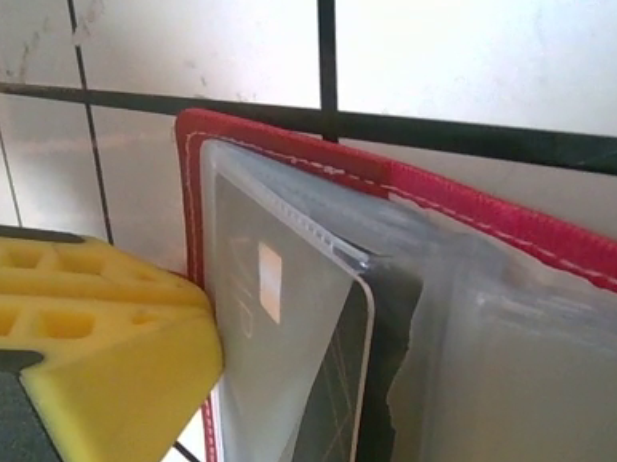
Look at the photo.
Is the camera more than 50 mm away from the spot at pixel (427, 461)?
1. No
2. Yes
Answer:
2. Yes
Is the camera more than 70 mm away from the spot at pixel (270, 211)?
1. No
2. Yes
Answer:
2. Yes
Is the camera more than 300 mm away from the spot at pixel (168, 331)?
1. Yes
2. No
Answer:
2. No
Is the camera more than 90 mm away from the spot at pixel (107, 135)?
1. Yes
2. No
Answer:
1. Yes
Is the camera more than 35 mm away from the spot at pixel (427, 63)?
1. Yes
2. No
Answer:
1. Yes
